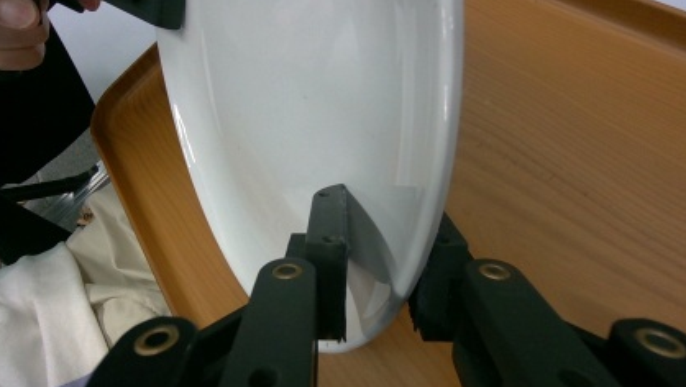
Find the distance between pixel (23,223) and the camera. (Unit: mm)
Around 385 mm.
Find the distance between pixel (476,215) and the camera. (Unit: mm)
Around 159 mm.
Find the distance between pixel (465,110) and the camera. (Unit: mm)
Around 181 mm.
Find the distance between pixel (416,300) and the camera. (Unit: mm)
Around 79 mm.
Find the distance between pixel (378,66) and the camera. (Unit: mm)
Around 87 mm.
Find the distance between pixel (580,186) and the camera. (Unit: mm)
Around 150 mm.
